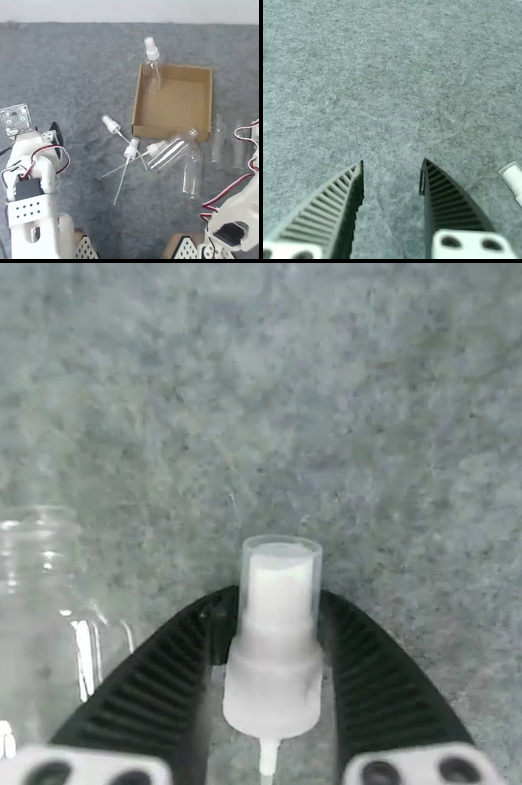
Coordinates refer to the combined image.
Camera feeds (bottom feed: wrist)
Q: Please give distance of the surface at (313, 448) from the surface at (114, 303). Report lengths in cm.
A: 5.6 centimeters.
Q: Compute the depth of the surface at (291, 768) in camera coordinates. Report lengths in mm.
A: 140 millimeters.
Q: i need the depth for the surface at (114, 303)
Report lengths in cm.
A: 11.6 centimeters.
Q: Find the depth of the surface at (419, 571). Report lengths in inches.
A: 4.9 inches.
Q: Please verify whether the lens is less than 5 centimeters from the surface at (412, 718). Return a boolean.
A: False
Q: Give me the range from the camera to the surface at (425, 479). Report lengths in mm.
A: 118 millimeters.
